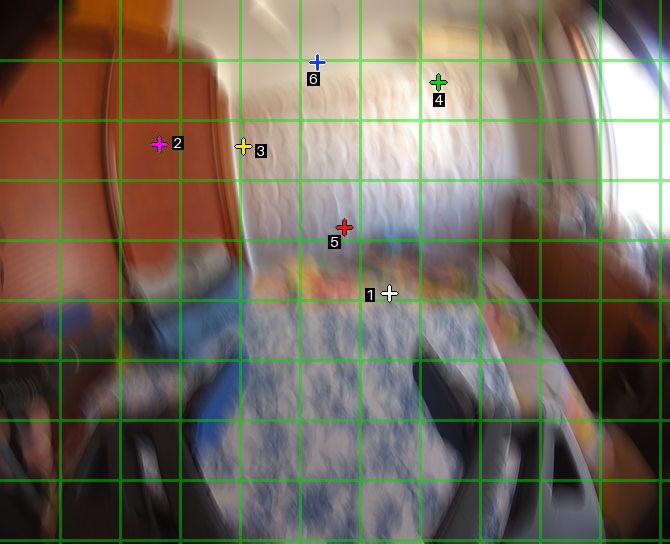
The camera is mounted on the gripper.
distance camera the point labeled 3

Looks like 2.11 m.

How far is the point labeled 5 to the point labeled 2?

About 1.63 m apart.

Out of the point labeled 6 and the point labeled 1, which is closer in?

That's the point labeled 1.

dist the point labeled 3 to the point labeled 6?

Roughly 1.05 m in a straight line.

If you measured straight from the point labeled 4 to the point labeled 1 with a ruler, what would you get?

Around 1.79 m.

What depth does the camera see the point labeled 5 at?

2.20 m.

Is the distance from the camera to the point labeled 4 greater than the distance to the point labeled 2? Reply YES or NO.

YES

